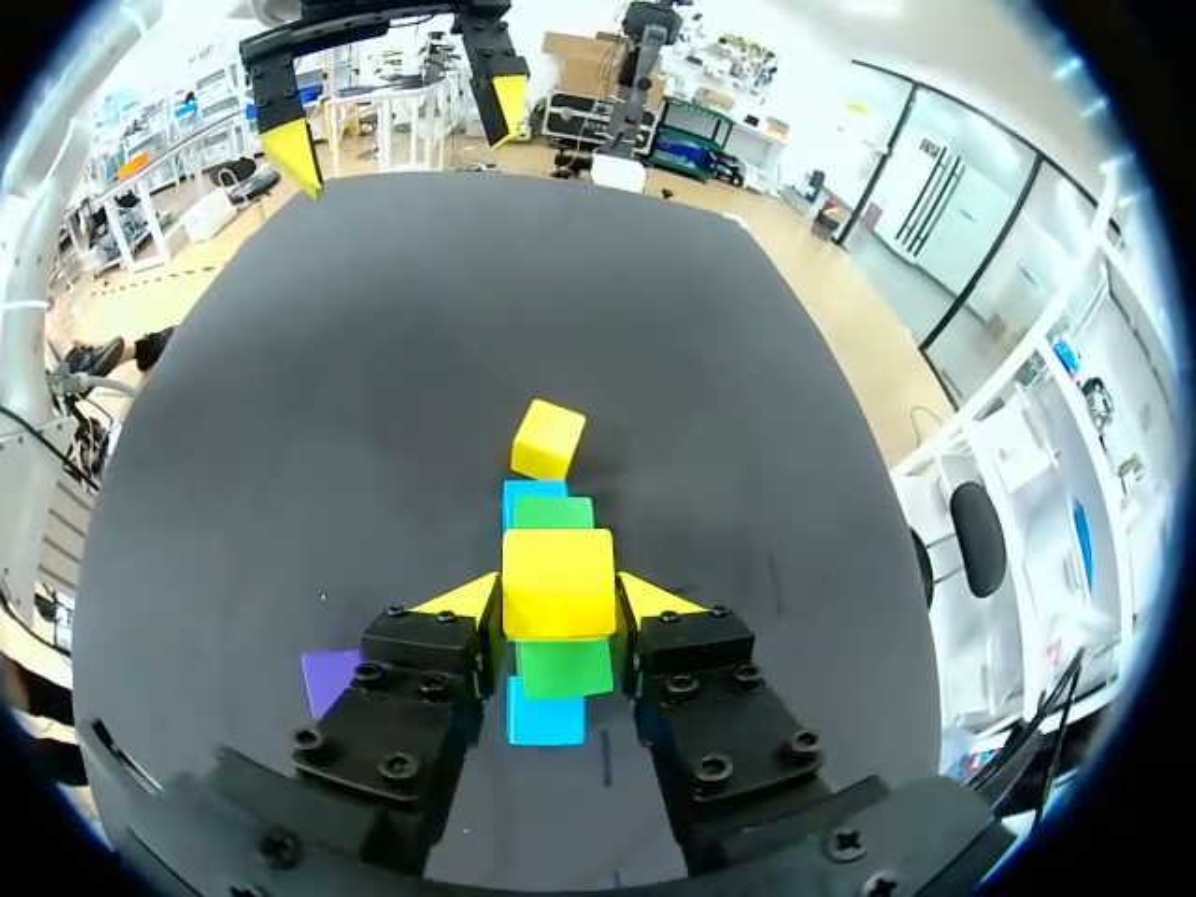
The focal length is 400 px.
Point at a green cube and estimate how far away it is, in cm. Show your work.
Position in the image: (537, 512)
Edge pixels: (514, 512), (591, 512)
Size in the image = 591 - 514 = 77 px
Actual size: about 2.9 cm
Distance from the camera = focal length * actual size / size in the image = 400 * 2.9 / 77 = 15.1 cm
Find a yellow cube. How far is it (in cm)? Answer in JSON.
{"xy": [557, 570], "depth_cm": 10.1}
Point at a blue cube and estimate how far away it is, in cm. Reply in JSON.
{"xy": [554, 720], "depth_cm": 12.5}
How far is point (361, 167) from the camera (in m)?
2.089
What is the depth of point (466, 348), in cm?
26.2
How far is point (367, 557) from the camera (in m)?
0.173
